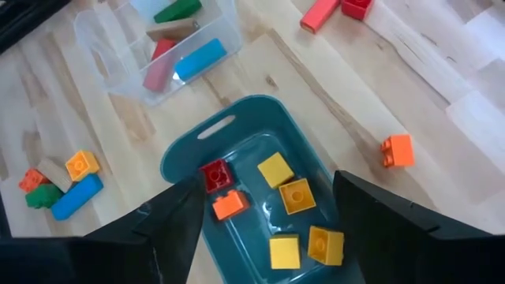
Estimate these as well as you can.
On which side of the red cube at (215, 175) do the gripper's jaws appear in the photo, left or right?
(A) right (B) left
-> A
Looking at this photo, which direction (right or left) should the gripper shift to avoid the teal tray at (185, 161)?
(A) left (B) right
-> B
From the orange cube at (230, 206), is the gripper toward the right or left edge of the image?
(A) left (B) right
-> B
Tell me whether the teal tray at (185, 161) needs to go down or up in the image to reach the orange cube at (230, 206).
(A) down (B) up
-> A
